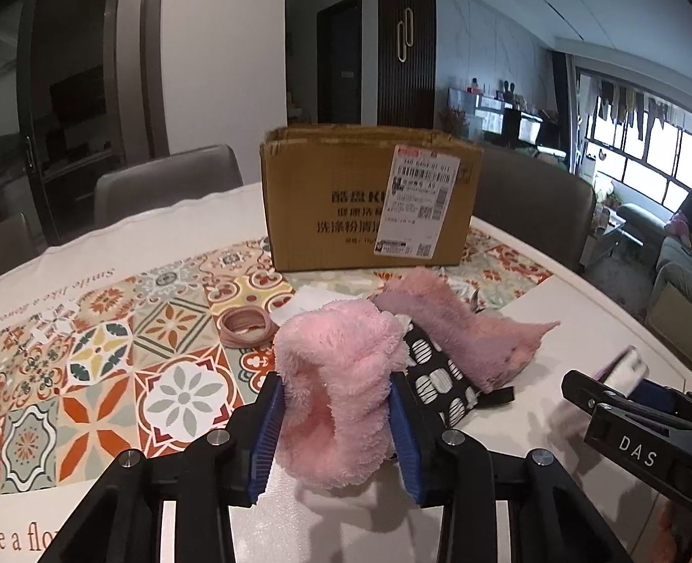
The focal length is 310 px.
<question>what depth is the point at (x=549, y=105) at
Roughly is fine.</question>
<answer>Roughly 332cm from the viewpoint.</answer>
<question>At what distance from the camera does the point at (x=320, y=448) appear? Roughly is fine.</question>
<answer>Roughly 12cm.</answer>
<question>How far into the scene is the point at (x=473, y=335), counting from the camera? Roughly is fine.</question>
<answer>About 22cm.</answer>
